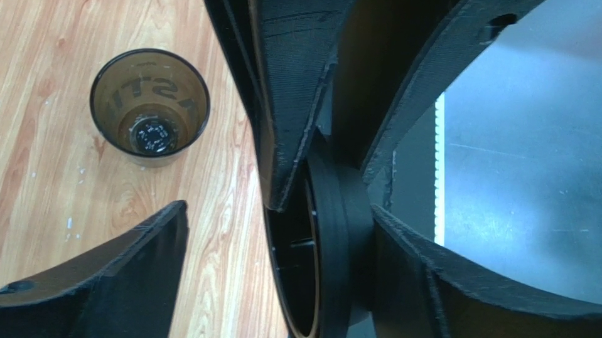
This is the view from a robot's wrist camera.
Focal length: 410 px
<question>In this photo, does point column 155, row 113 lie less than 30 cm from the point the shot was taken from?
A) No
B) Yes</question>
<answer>A</answer>
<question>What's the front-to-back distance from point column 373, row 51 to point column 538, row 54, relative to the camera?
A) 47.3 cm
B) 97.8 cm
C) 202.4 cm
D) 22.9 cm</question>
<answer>A</answer>
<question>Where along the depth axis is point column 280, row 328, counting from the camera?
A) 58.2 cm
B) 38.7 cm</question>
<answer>B</answer>
